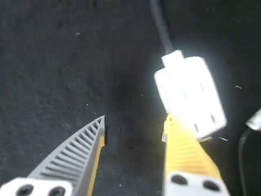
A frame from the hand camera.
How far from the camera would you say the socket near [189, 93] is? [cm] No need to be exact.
12 cm from the camera.
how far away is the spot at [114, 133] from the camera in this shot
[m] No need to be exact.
0.14 m or so.
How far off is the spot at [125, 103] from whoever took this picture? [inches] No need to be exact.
5 in from the camera.
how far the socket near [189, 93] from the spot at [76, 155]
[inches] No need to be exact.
About 3 in.
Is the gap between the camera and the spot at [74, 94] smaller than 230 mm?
yep
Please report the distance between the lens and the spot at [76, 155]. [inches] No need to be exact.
4 in.
